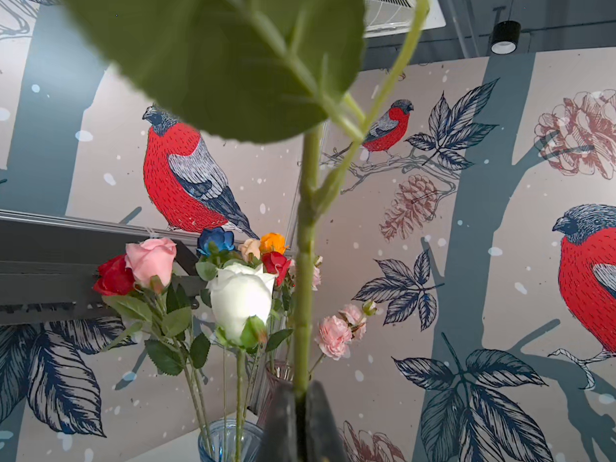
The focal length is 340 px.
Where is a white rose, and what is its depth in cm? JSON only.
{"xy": [241, 286], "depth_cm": 24.9}
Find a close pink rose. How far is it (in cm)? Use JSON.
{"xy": [151, 256], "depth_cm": 38.1}
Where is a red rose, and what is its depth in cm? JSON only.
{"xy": [115, 282], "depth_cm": 39.3}
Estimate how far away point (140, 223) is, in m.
0.641
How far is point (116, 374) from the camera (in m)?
0.644
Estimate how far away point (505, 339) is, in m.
0.658
